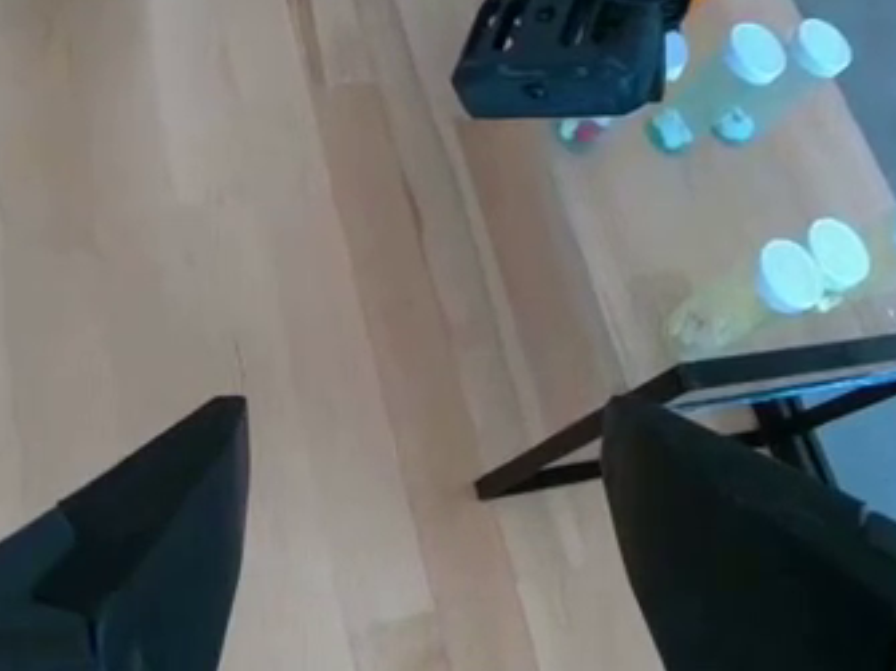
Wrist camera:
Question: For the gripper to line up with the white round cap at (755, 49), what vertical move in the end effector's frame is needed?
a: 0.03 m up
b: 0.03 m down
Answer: a

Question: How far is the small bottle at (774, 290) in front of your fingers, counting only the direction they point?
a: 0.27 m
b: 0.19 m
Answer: b

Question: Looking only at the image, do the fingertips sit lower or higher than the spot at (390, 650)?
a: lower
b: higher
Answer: b

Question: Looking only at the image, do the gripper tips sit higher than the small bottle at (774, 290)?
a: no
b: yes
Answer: a

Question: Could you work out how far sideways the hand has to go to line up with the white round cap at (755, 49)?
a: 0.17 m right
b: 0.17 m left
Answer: a

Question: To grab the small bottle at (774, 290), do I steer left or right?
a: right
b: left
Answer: a

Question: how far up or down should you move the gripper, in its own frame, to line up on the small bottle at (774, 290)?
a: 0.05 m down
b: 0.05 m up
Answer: a

